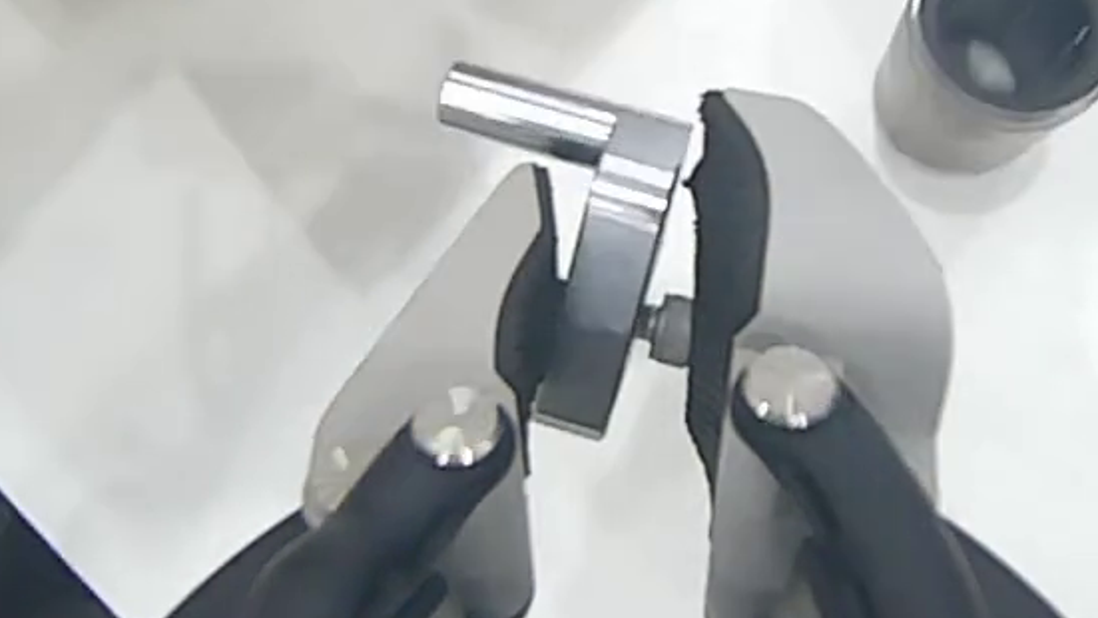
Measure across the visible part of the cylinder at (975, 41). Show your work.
True size ≈ 5.0 cm
Opposite edges: (905, 6), (1096, 101)
Apparent size = √((1096 − 905)² + (101 − 6)²) = 213 px
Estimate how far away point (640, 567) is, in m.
0.285
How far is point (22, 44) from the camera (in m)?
0.339
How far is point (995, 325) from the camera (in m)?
0.279
